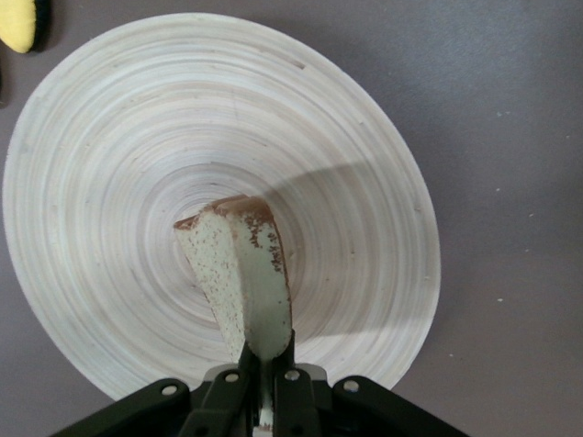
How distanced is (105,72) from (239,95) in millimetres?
86

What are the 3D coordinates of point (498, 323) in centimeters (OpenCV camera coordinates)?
(15.0, 7.6, 25.4)

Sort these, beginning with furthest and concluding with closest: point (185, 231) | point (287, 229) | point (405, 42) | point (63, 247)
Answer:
point (63, 247) → point (287, 229) → point (405, 42) → point (185, 231)

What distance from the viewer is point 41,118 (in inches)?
9.14

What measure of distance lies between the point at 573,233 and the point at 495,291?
61 millimetres

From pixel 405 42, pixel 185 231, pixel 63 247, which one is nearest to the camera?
pixel 185 231

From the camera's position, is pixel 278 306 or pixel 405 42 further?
pixel 405 42

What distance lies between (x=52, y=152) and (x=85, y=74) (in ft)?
0.20

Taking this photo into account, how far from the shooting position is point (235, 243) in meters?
0.13

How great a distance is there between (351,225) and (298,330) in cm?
9.3

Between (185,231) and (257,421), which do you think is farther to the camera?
(185,231)

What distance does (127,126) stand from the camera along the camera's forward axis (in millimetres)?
238

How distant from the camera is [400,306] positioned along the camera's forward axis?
0.744 ft

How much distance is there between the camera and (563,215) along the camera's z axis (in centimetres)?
22.5

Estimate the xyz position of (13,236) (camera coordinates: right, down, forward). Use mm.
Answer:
(-205, 13, 260)

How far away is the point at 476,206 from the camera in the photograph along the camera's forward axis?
9.22 inches

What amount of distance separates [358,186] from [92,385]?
1.093 feet

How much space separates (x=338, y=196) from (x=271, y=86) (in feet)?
0.26

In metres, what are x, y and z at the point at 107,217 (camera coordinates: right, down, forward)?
(-0.138, -0.001, 0.267)

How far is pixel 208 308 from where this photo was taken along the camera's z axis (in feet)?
0.92

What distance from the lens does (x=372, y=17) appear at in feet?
0.71

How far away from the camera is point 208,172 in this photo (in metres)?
0.25

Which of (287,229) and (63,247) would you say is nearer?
(287,229)
